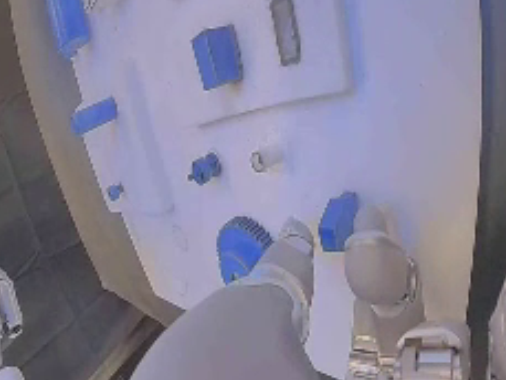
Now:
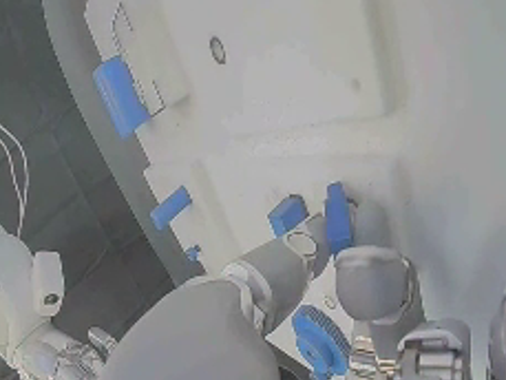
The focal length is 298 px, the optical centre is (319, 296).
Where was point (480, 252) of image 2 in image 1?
[433, 21]
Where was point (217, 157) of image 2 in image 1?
[150, 45]
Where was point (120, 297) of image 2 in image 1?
[49, 307]
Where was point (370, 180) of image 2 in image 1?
out of view
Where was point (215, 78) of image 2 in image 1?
out of view
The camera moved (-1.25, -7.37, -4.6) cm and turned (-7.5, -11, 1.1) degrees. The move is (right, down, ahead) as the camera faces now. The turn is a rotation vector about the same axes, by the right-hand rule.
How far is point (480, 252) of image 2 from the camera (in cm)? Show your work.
Match in image 1: (433, 21)
Lens distortion: too large to triangulate
Depth ~ 11.0 cm
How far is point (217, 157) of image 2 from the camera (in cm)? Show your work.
Match in image 1: (150, 45)
Lens distortion: too large to triangulate
Depth ~ 20.3 cm
